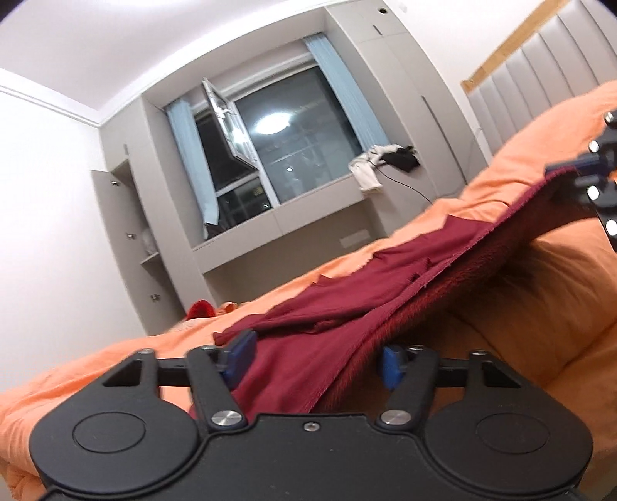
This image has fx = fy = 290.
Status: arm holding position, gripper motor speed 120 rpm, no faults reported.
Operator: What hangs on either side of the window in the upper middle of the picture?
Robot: Light blue curtains
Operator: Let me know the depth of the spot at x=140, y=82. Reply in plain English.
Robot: It's about 1.93 m away.
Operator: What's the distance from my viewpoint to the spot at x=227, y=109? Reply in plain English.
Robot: 2.38 m from the camera.
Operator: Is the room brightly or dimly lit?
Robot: The room is brightly lit, with the white wall on the left looking very bright.
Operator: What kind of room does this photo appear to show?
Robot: A bedroom
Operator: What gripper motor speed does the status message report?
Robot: The status message reports a gripper motor speed of 120 rpm.
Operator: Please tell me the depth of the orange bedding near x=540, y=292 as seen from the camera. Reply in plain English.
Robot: It's 0.15 m away.
